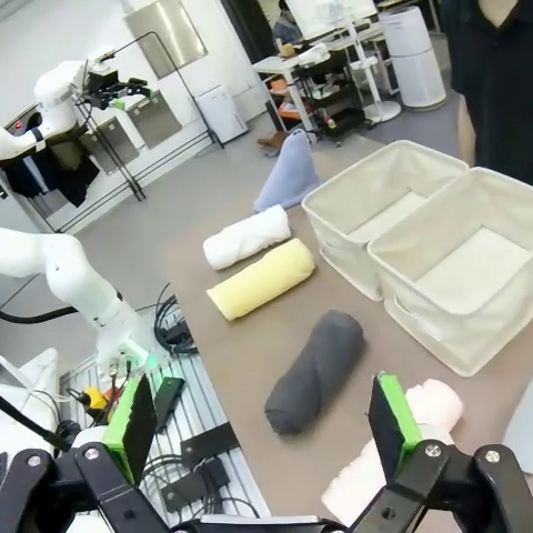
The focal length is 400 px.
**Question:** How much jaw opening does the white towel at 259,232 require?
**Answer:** Approx. 8.2 cm

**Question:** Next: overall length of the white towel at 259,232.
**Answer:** Approx. 21.2 cm

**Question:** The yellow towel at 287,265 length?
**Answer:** Approx. 21.2 cm

